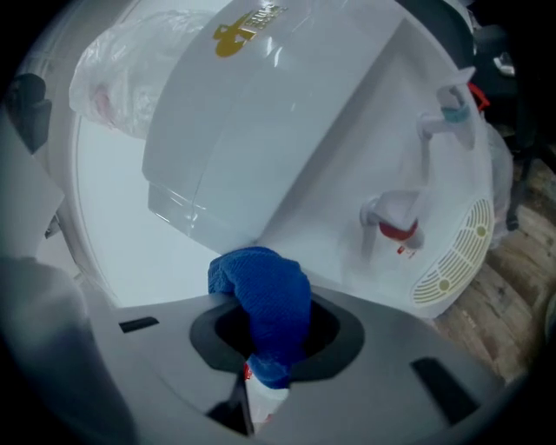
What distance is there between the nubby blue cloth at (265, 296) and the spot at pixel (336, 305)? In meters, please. They're about 0.043 meters apart.
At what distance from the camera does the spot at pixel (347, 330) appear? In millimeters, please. Estimated at 45 millimeters.
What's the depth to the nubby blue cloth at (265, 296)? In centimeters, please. It's roughly 6.6 centimeters from the lens.
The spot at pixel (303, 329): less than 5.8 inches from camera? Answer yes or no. yes
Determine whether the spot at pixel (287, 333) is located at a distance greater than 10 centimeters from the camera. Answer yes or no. no
